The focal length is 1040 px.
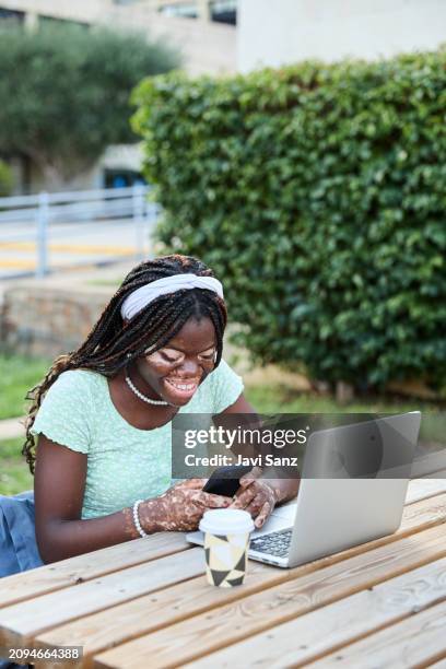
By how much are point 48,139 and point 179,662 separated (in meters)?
24.8

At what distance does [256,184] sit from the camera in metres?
7.01

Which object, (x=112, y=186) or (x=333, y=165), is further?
(x=112, y=186)

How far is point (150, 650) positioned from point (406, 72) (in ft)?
16.5

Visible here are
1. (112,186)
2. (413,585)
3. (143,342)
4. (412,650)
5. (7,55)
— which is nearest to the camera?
(412,650)

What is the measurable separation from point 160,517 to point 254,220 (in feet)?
16.0

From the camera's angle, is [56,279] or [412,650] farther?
[56,279]

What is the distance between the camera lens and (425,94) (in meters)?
6.08

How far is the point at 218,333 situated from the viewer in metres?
2.54

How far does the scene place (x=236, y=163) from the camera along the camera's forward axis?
702 centimetres

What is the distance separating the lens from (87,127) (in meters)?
25.3

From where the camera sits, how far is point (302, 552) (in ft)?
6.93

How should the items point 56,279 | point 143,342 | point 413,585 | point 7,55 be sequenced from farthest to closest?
point 7,55, point 56,279, point 143,342, point 413,585

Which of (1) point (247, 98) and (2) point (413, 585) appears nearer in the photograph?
(2) point (413, 585)

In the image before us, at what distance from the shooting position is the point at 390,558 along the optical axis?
2.21 meters

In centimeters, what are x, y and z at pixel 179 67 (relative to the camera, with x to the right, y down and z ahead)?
(-115, -713, 2783)

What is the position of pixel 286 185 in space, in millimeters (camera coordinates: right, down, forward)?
(415, -968, 6770)

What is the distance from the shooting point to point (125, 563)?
2.14 m

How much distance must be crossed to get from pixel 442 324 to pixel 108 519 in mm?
4403

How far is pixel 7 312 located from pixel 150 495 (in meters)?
6.99

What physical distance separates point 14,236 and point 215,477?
8631mm

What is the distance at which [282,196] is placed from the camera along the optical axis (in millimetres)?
6805

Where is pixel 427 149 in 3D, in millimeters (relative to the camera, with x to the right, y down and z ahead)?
(1200, -1085, 6109)
